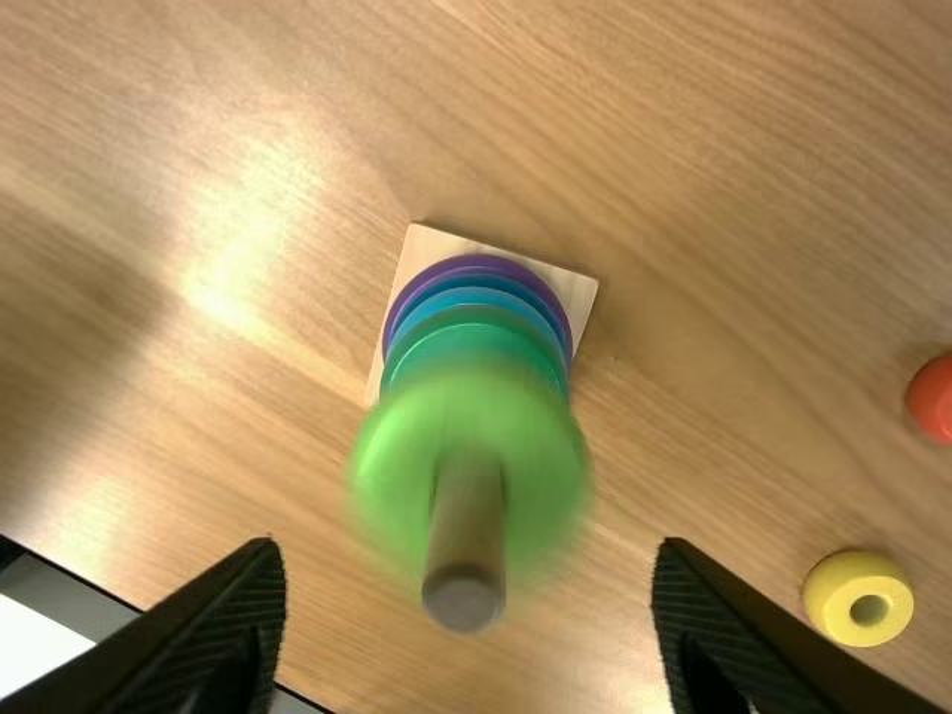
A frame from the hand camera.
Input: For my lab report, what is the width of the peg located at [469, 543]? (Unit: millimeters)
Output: 13 mm.
